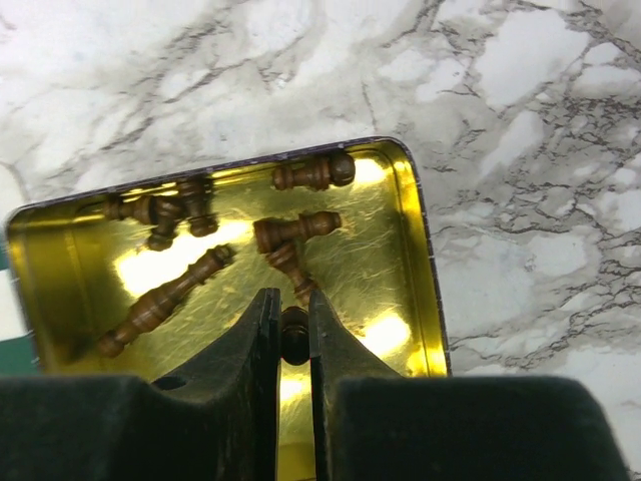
The distance from the camera to the surface at (332, 278) is 22.7 cm.
The distance from the camera to the surface at (516, 111) is 22.3 cm.
The distance from the camera to the surface at (81, 353) is 20.8 cm.
